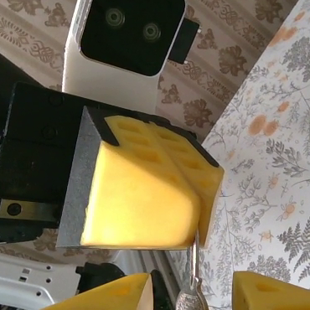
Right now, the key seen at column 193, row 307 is 0.6 centimetres from the gripper tips.
